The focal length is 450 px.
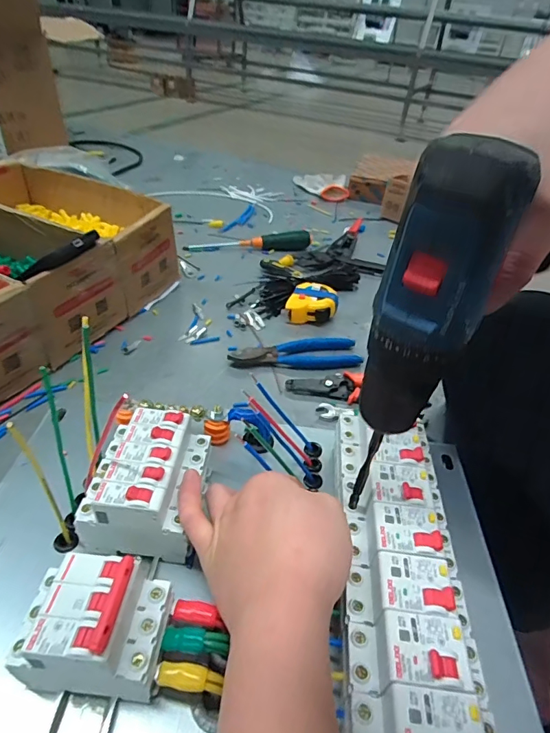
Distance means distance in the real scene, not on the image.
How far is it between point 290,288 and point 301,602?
1.731 ft

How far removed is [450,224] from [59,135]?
3.877 feet

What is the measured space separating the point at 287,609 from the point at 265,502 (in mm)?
73

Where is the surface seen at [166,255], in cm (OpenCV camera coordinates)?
(-15.7, -16.0, 65.0)

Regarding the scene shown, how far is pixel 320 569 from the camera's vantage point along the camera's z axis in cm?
22.5

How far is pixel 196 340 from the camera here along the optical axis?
0.58 m

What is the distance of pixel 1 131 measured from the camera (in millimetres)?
1020

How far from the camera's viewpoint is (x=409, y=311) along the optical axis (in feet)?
0.66

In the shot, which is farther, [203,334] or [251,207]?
[251,207]

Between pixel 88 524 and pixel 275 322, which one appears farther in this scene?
pixel 275 322

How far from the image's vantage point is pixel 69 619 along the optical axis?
0.766ft

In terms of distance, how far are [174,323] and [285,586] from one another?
46.3cm

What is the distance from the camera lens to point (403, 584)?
0.26m

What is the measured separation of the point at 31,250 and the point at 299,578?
0.60 metres

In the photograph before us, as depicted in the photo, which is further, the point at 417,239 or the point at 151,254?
the point at 151,254

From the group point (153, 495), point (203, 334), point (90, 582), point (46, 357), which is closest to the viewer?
point (90, 582)

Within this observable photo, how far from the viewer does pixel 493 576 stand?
1.123 ft

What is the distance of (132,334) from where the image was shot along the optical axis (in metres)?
0.58

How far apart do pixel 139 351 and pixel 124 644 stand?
1.207 feet

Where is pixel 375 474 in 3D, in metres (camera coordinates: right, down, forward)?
(0.074, 0.080, 0.327)

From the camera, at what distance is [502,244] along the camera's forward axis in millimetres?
183

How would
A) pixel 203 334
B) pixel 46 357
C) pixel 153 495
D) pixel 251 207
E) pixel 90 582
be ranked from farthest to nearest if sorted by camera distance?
pixel 251 207, pixel 203 334, pixel 46 357, pixel 153 495, pixel 90 582

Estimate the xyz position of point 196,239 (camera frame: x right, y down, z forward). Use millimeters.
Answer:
(-150, -240, 854)
